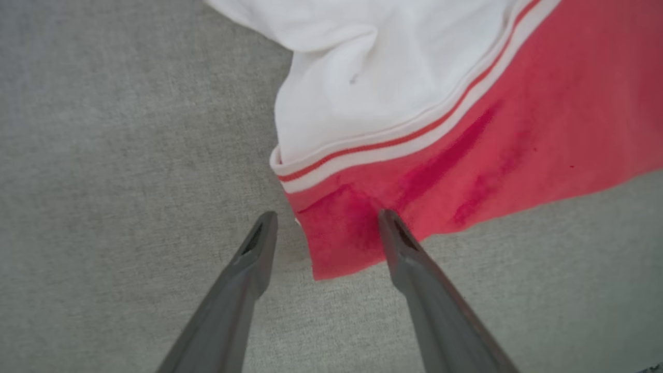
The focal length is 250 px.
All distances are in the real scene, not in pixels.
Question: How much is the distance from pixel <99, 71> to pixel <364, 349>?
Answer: 17.9cm

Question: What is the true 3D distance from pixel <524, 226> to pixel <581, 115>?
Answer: 5.7cm

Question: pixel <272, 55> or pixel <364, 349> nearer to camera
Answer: pixel <272, 55>

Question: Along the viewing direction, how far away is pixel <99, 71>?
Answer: 10.3cm

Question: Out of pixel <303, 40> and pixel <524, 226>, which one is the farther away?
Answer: pixel <524, 226>

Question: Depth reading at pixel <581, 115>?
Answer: 11.2cm

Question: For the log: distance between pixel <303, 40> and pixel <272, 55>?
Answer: 1.6cm

